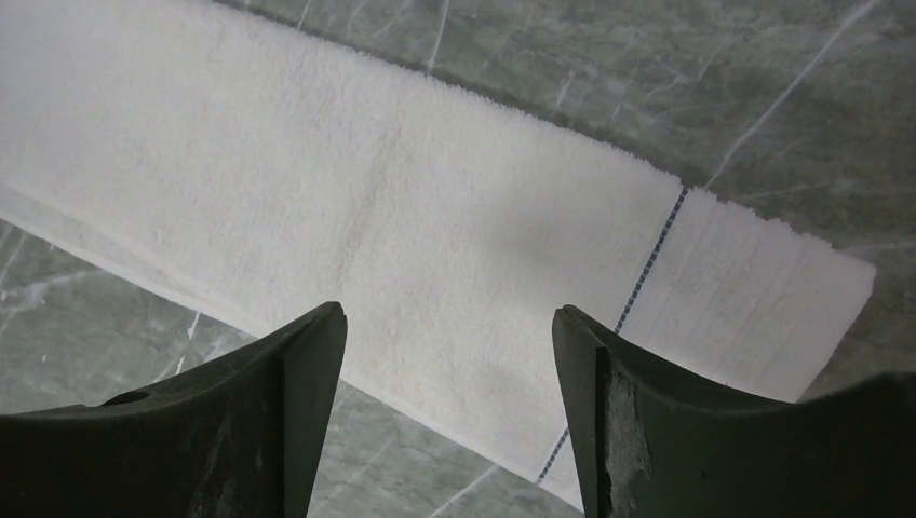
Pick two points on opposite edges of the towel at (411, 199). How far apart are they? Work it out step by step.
True span ≈ 13.7 cm
Endpoints: (348, 341), (461, 90)
Span in pixels = √((461 − 348)² + (341 − 90)²) = 275 px
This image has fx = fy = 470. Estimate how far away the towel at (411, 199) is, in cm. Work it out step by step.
Depth = focal length × true span ÷ span in pixels = 470 × 13.7 ÷ 275 = 23.4 cm
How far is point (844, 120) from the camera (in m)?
0.187
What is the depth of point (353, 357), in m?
0.241
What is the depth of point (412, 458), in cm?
23.9
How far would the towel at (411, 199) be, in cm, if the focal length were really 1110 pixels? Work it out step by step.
Depth = focal length × true span ÷ span in pixels = 1110 × 13.7 ÷ 275 = 55.3 cm
